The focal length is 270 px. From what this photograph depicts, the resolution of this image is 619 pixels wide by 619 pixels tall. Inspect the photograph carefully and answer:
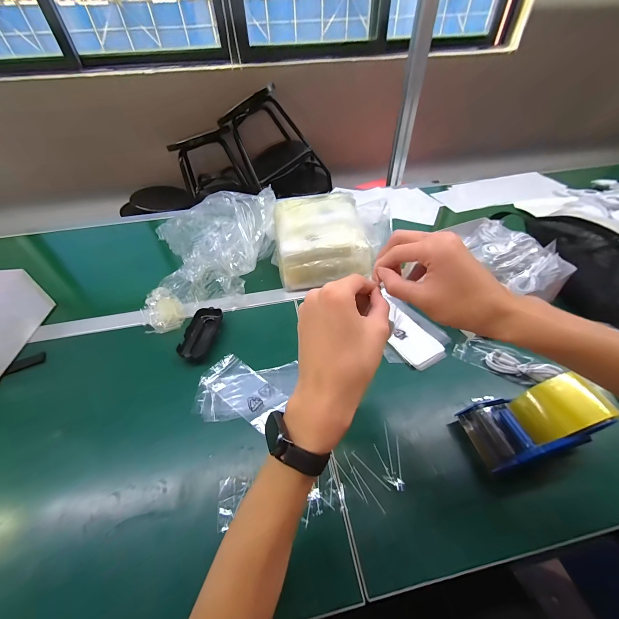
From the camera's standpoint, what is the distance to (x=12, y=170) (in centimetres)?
151.7

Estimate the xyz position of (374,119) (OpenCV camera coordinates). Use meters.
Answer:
(0.409, -1.199, 1.736)

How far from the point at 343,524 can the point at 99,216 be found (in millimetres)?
2271

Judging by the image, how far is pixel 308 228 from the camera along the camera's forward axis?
0.559 m

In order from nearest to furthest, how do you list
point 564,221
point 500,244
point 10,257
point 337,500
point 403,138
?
point 337,500 → point 500,244 → point 564,221 → point 403,138 → point 10,257

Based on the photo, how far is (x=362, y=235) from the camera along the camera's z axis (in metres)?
0.536

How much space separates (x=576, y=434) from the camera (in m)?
0.304

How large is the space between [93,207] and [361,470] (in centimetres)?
225.5

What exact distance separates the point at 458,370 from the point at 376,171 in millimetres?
1885

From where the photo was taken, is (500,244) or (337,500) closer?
(337,500)

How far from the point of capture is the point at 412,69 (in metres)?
0.749

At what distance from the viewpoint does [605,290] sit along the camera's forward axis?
487 millimetres

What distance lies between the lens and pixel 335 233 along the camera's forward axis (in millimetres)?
547

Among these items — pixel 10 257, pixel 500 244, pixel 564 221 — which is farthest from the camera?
pixel 10 257

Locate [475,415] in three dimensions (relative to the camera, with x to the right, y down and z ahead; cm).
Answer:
(22.1, 14.1, 36.4)

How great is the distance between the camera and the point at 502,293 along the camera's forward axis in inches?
9.22

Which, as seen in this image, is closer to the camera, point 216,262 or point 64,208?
point 216,262

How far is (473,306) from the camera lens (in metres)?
0.233

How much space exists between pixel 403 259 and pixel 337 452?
0.265 meters

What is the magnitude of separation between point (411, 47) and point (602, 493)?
3.299 feet

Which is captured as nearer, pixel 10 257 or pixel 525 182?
pixel 525 182

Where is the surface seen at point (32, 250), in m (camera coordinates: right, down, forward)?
(-1.597, -0.340, 1.584)
